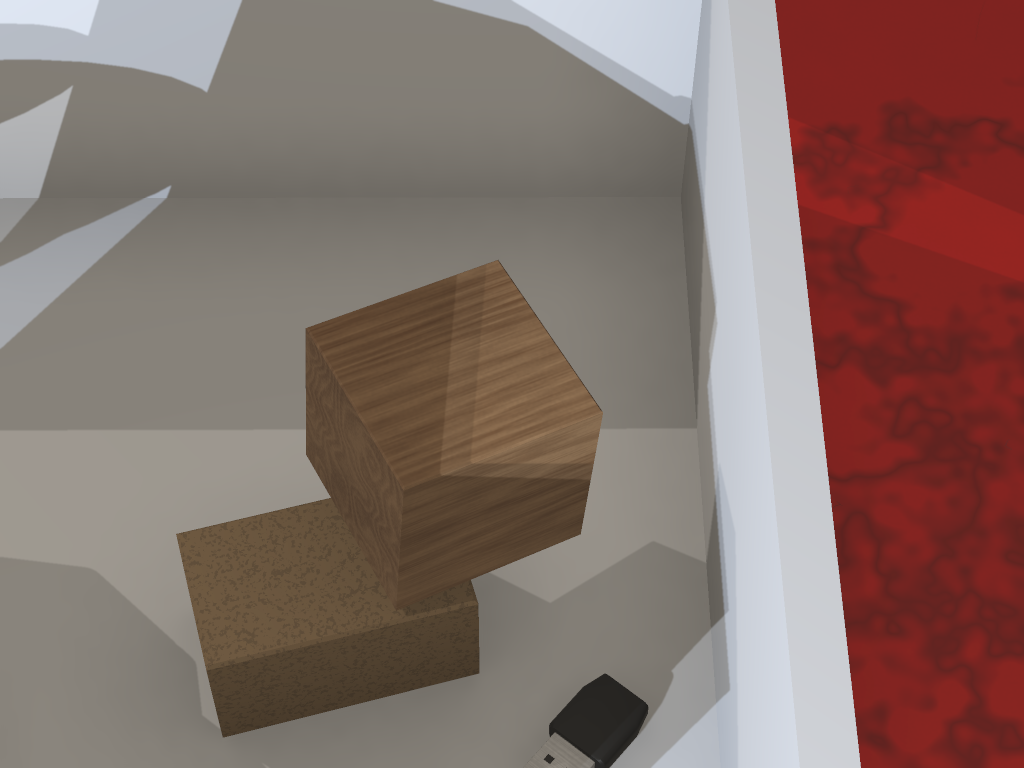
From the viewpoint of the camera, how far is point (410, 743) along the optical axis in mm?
488

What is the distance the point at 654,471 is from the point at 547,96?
0.104 metres

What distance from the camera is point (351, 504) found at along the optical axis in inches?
18.47

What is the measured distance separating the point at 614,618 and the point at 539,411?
8.4 centimetres

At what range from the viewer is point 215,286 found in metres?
0.567

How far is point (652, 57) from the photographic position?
0.541 metres

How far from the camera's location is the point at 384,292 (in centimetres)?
56.6

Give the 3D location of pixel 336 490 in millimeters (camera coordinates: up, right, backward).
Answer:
(-24, -40, -477)

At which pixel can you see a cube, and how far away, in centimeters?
(449, 431), 43.9 centimeters

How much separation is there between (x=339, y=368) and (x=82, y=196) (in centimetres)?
16.8

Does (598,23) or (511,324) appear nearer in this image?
(511,324)

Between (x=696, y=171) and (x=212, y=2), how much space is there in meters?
0.130

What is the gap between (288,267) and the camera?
0.571 meters

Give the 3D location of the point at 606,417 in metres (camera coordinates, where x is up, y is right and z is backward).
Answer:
(-0.009, 0.025, -0.542)

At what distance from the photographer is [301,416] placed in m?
0.542

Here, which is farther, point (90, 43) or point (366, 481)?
point (90, 43)

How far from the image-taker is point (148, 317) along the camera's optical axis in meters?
0.561

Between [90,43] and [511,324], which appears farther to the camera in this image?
[90,43]
